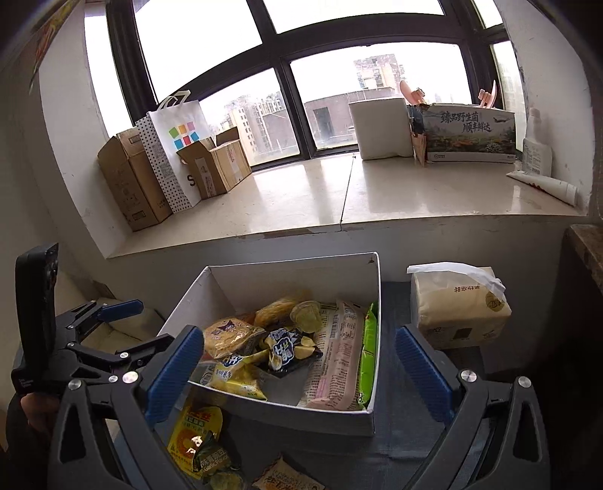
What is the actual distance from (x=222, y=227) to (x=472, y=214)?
1.607 feet

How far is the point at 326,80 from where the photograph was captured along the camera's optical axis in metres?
0.649

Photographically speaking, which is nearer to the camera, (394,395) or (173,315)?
(394,395)

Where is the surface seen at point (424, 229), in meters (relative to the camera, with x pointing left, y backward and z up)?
(-0.198, -0.320, 0.049)

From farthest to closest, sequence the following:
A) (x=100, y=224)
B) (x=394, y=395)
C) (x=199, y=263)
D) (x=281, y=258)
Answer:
(x=100, y=224), (x=199, y=263), (x=281, y=258), (x=394, y=395)

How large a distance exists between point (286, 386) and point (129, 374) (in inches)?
10.51

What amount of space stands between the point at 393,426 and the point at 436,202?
1.131ft

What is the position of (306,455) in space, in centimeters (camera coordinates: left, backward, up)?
(-1.2, -20.7, -23.6)

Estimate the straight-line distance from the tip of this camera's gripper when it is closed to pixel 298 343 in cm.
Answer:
17.7

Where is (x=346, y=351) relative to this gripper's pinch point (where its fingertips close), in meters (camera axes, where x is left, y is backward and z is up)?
(-0.058, -0.130, -0.072)

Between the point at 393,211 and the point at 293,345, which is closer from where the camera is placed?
the point at 293,345

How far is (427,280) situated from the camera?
0.867ft

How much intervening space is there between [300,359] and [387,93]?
2.836ft

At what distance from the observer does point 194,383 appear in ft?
0.656

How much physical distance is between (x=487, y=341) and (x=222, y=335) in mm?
381

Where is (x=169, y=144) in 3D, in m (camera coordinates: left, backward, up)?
(0.445, -0.644, 0.405)

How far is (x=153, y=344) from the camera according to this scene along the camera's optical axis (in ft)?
0.490

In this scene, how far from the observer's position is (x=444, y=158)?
476 mm

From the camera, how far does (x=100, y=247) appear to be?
2.218 feet

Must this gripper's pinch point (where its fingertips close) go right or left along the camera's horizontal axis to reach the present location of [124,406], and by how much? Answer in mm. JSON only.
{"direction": "left", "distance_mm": 56}

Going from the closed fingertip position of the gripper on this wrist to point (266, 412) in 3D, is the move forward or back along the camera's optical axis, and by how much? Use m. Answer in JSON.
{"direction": "forward", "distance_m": 0.069}

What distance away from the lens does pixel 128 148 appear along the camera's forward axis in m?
0.582

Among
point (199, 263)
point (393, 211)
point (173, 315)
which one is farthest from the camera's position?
point (199, 263)

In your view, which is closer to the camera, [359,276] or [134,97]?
[359,276]

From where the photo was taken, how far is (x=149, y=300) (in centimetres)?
75.6

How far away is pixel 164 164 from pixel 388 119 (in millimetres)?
734

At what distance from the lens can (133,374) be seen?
0.210 ft
